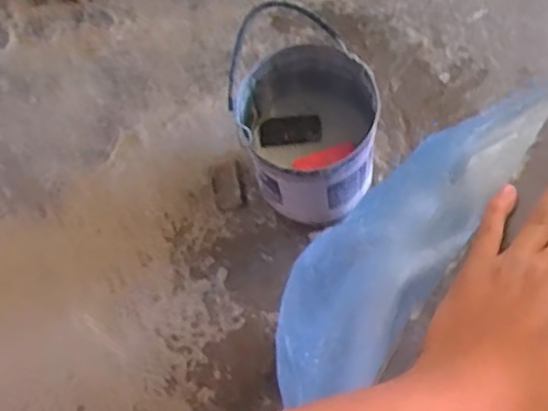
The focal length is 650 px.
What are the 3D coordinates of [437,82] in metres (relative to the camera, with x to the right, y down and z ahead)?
(0.432, -0.324, 1.667)

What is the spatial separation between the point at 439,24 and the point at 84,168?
1.005 metres

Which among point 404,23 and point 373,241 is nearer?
point 373,241

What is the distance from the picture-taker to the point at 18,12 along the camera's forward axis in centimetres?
205.5

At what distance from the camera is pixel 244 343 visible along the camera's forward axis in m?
1.488

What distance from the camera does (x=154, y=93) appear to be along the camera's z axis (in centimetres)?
177.4

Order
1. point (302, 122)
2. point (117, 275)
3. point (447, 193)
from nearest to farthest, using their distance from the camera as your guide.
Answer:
1. point (447, 193)
2. point (302, 122)
3. point (117, 275)

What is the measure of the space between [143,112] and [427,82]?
757 millimetres

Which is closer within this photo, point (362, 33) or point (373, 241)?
point (373, 241)

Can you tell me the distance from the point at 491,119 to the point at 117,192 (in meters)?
1.215

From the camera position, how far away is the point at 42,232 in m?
1.697

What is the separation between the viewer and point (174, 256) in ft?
5.184

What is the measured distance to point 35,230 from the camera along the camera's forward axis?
66.96 inches

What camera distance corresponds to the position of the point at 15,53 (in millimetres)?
1895

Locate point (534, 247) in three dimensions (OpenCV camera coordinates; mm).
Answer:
(161, 26, 389)

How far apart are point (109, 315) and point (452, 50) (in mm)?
1089

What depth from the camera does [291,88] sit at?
1.400m

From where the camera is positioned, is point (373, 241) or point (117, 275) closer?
point (373, 241)

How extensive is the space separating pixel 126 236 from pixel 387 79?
2.512 feet

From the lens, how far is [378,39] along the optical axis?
1.699 metres

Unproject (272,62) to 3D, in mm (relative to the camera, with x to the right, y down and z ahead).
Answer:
(0, -299, 1352)

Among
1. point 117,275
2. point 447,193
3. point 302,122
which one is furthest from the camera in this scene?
point 117,275

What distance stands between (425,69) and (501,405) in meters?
1.444
